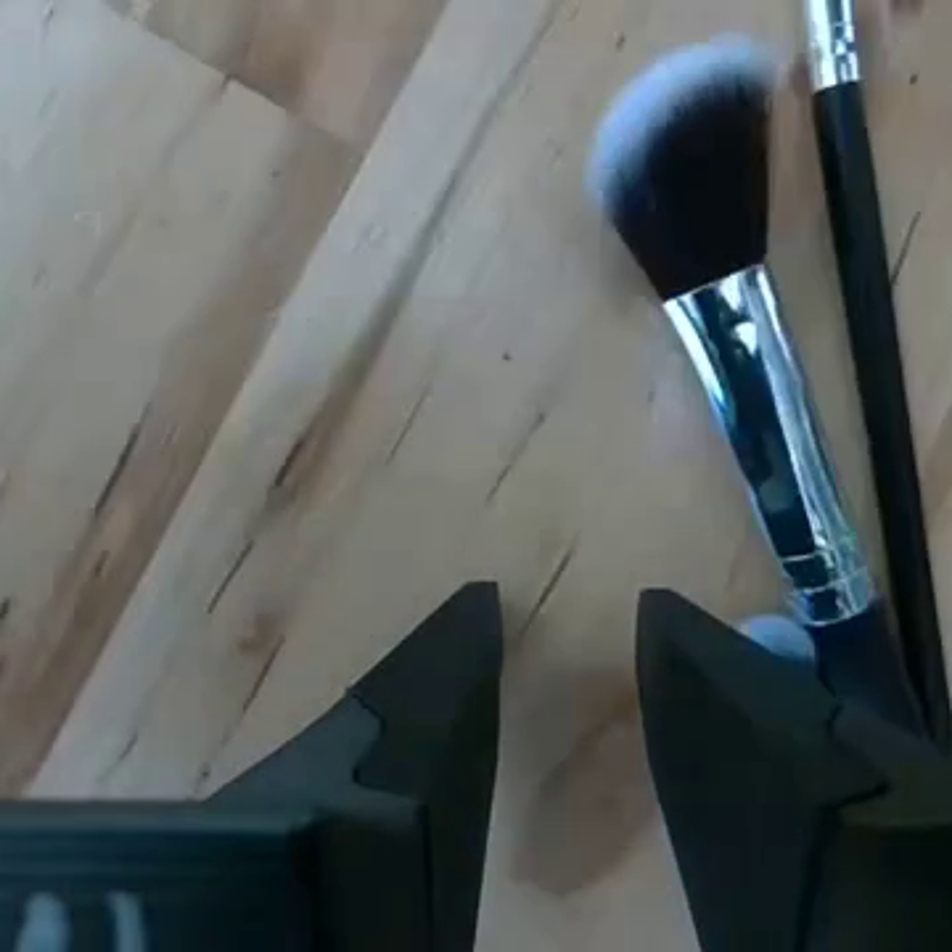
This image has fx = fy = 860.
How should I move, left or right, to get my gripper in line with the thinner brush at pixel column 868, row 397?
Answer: Right.
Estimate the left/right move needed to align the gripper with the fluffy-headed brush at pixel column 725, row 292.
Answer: 0.014 m to the right.
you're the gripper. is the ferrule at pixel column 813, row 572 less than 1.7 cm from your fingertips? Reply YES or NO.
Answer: NO.
